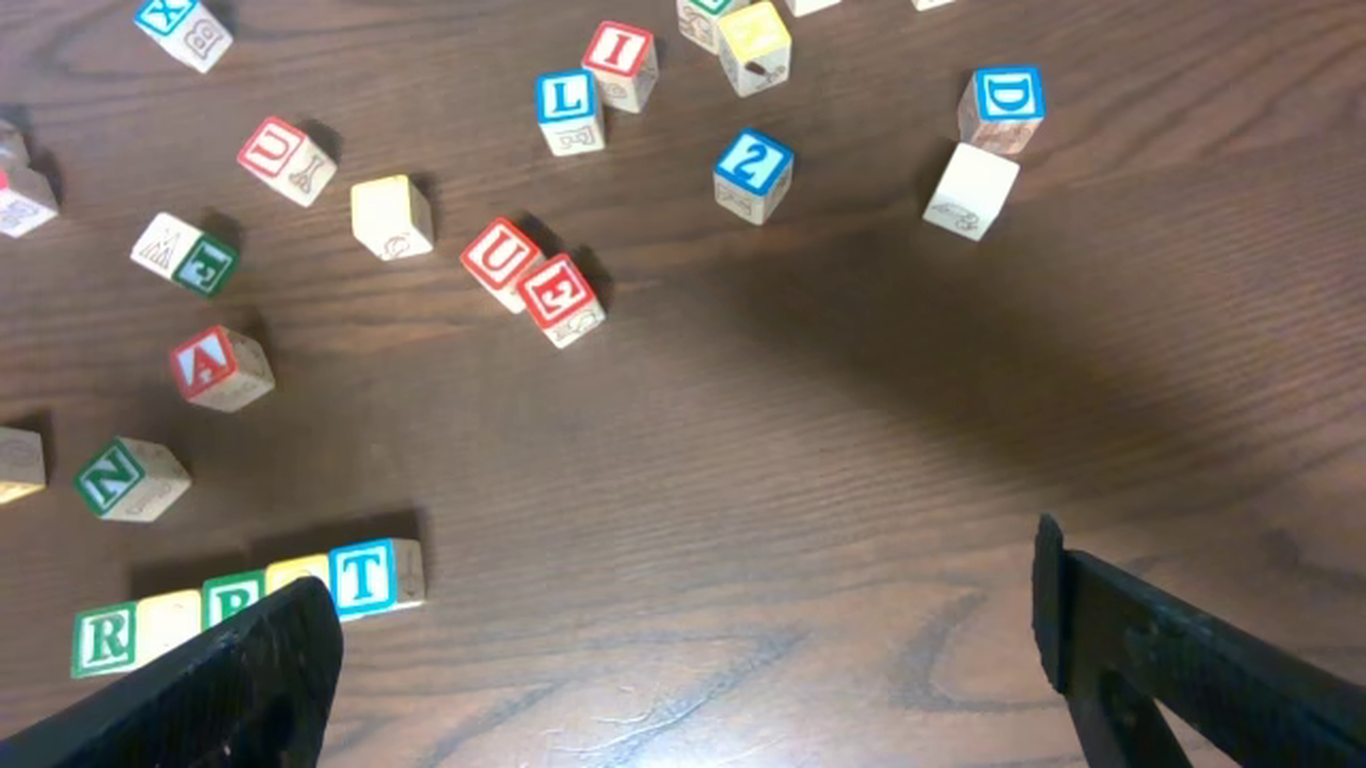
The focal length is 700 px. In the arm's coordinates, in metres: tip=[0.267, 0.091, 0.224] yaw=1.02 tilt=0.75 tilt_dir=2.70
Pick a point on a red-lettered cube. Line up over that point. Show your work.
Red-lettered cube: at (558, 295)
Where the gripper would land: (730, 614)
Offset right in the image ≈ -0.079 m
Offset up in the image ≈ 0.144 m
Image right, in the arm's axes = (cos(yaw), sin(yaw)) = (cos(1.02), sin(1.02)) = (0.523, 0.852)
Image up, in the arm's axes = (-sin(yaw), cos(yaw)) = (-0.852, 0.523)
Move = offset right · image right + offset up · image up = -0.079 · (0.523, 0.852) + 0.144 · (-0.852, 0.523) = (-0.164, 0.008) m
New position = tip + move = (0.267, 0.091) + (-0.164, 0.008) = (0.103, 0.099) m
Distance to move = √((-0.164)² + 0.008²) = 0.164 m
Lined up before moving (within 0.02 m)? 0.164 ≥ 0.02, so no
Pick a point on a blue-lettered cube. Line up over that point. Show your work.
Blue-lettered cube: at (566, 88)
Where the gripper would land: (730, 614)
Offset right in the image ≈ -0.080 m
Offset up in the image ≈ 0.260 m
Image right, in the arm's axes = (cos(yaw), sin(yaw)) = (cos(1.02), sin(1.02)) = (0.523, 0.852)
Image up, in the arm's axes = (-sin(yaw), cos(yaw)) = (-0.852, 0.523)
Move = offset right · image right + offset up · image up = -0.080 · (0.523, 0.852) + 0.260 · (-0.852, 0.523) = (-0.263, 0.068) m
New position = tip + move = (0.267, 0.091) + (-0.263, 0.068) = (0.004, 0.159) m
Distance to move = √((-0.263)² + 0.068²) = 0.272 m
Lined up before moving (within 0.02 m)? 0.272 ≥ 0.02, so no
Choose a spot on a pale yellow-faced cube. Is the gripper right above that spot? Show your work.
Pale yellow-faced cube: at (391, 212)
Where the gripper would land: (730, 614)
Offset right in the image ≈ -0.167 m
Offset up in the image ≈ 0.192 m
Image right, in the arm's axes = (cos(yaw), sin(yaw)) = (cos(1.02), sin(1.02)) = (0.523, 0.852)
Image up, in the arm's axes = (-sin(yaw), cos(yaw)) = (-0.852, 0.523)
Move = offset right · image right + offset up · image up = -0.167 · (0.523, 0.852) + 0.192 · (-0.852, 0.523) = (-0.251, -0.042) m
New position = tip + move = (0.267, 0.091) + (-0.251, -0.042) = (0.016, 0.049) m
Distance to move = √((-0.251)² + (-0.042)²) = 0.254 m
Lined up (within 0.02 m)? 0.254 ≥ 0.02, so no
